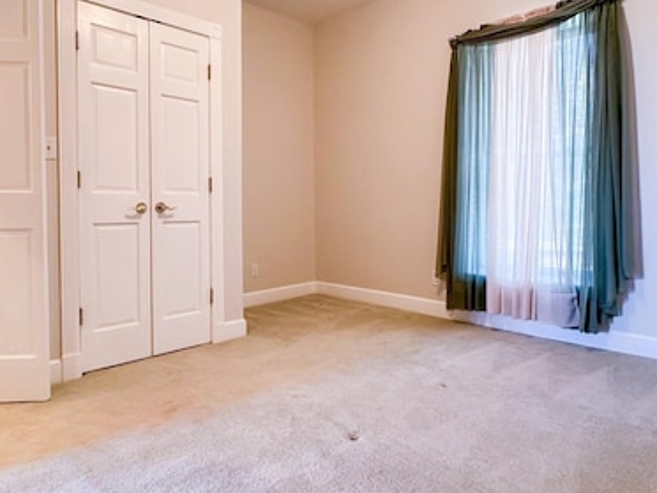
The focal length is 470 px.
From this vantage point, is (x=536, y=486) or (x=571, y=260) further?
(x=571, y=260)

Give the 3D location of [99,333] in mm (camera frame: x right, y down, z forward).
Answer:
(-1454, 541, 2934)

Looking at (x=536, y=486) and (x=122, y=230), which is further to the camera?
(x=122, y=230)

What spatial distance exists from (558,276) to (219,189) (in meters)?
2.62

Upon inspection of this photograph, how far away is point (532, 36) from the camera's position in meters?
3.59

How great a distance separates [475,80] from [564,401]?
2.58 m

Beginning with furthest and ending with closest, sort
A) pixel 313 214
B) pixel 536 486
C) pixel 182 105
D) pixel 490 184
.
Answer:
1. pixel 313 214
2. pixel 490 184
3. pixel 182 105
4. pixel 536 486

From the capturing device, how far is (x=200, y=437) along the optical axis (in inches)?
83.2

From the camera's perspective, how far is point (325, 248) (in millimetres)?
5444

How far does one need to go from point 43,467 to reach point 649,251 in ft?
12.1

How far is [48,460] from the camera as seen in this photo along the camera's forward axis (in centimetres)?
190

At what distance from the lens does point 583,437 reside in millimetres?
2200

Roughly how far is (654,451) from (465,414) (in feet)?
2.49

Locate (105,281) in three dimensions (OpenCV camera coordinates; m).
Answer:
(-1.43, 0.22, 2.95)

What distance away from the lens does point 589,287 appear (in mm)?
3422

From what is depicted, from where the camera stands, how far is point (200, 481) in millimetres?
1783

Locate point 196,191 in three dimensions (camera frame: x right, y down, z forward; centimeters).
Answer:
(-98, -41, 342)

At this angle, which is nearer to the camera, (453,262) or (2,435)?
(2,435)

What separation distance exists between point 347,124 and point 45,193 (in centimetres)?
333

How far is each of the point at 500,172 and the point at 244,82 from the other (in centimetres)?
266

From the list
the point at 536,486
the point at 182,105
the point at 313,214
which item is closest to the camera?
the point at 536,486

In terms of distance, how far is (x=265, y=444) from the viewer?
81.3 inches

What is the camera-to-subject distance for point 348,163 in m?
5.11
